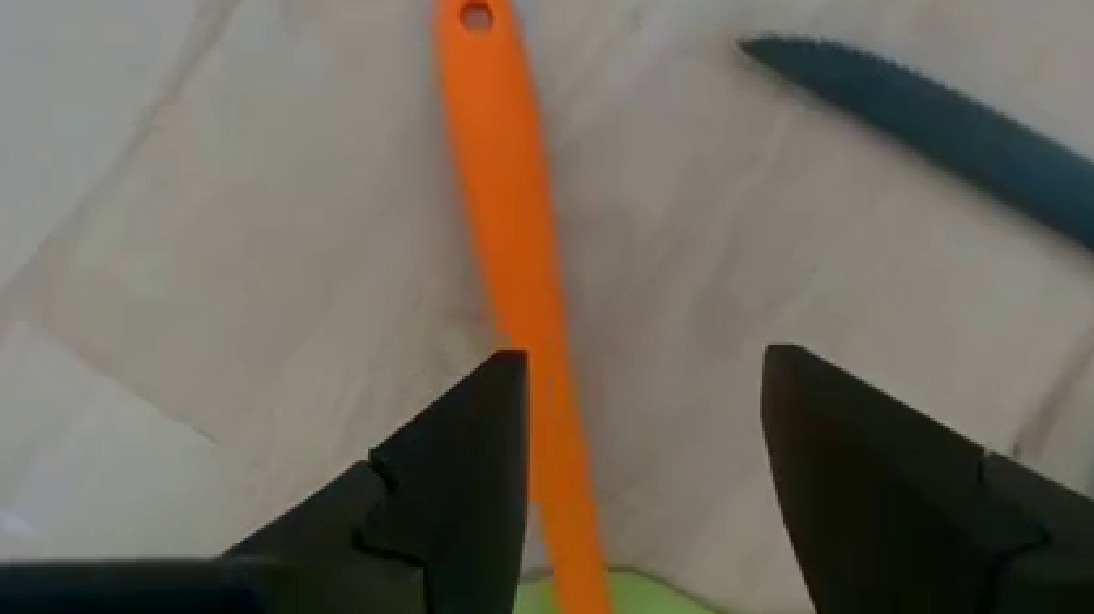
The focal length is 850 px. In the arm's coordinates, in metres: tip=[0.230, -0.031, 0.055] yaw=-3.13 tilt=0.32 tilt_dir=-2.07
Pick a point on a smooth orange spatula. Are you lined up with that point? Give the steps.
Smooth orange spatula: pixel (513, 246)
Where the gripper would land: (567, 305)
Error right in the image ≈ -0.010 m
Error up in the image ≈ 0.012 m
Image right, in the arm's axes = (cos(yaw), sin(yaw)) = (cos(-3.13), sin(-3.13)) = (-1.000, -0.012)
Image up, in the arm's axes = (-sin(yaw), cos(yaw)) = (0.012, -1.000)
Move = error right * image right + error up * image up = -0.010 * (-1.000, -0.012) + 0.012 * (0.012, -1.000) = (0.010, -0.012) m
Goal = tip + move = (0.230, -0.031) + (0.010, -0.012) = (0.240, -0.043) m
Distance to move = sqrt(0.010^2 + (-0.012)^2) = 0.016 m
Lined up (within 0.02 m)? 0.016 < 0.02, so yes
